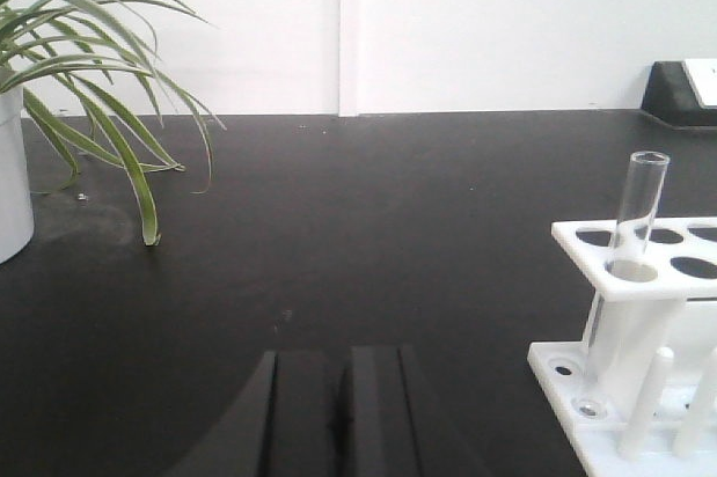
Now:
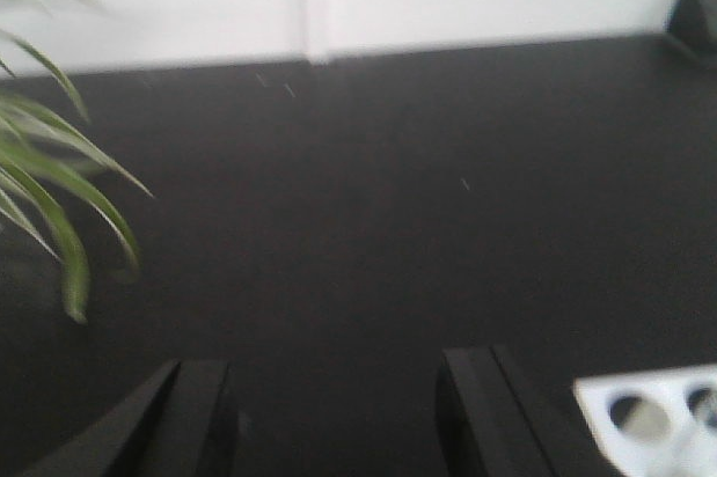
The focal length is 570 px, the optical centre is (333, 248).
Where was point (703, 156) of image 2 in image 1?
[672, 180]
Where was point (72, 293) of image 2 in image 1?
[146, 236]
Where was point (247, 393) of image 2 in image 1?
[289, 297]
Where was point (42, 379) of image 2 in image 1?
[121, 283]
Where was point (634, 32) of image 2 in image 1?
[613, 109]
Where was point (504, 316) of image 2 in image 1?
[503, 263]
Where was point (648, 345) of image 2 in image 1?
hidden
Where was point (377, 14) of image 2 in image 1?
[398, 84]
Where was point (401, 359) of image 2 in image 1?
[417, 283]
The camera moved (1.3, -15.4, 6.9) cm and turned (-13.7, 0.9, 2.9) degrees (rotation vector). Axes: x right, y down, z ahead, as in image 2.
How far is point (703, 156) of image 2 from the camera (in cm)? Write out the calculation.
In image 1: (672, 180)
Lens distortion: small
With the camera's turn undone = (672, 180) rotated by (13.7, -0.9, -2.9) degrees = (673, 18)
Disparity in y = 18 - 156 = -138 px
Pixels from centre = 18 - 248 = -230 px
Depth = (focal length × move down - pixels from centre × move ahead) / disparity = (570 × (-15.4) - (-230) × 6.9) / (-138) = (-8778 - (-1587)) / (-138) = -7191 / (-138) = 52.1 cm
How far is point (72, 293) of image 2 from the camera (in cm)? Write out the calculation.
In image 1: (146, 236)
Lens distortion: small
With the camera's turn undone = (146, 236) rotated by (13.7, -0.9, -2.9) degrees = (126, 106)
Disparity in y = 106 - 293 = -187 px
Pixels from centre = 106 - 248 = -142 px
Depth = (focal length × move down - pixels from centre × move ahead) / disparity = (570 × (-15.4) - (-142) × 6.9) / (-187) = (-8778 - (-979.8)) / (-187) = -7798.2 / (-187) = 41.7 cm
